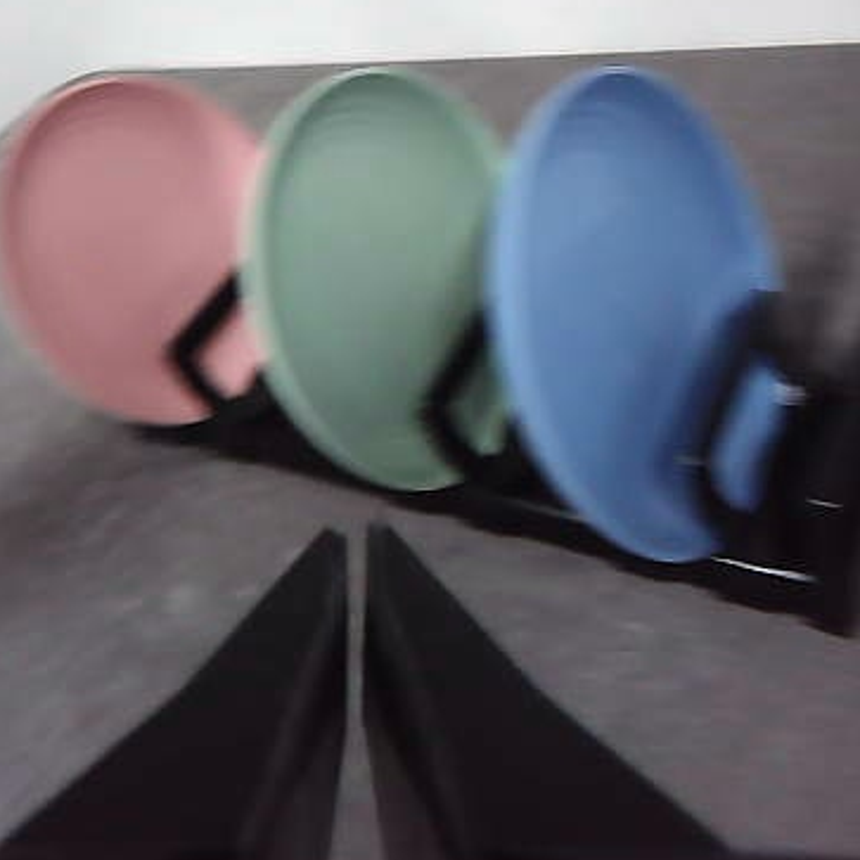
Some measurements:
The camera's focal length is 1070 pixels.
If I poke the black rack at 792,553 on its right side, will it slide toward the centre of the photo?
Yes
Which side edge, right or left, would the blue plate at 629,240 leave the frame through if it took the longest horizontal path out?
Left
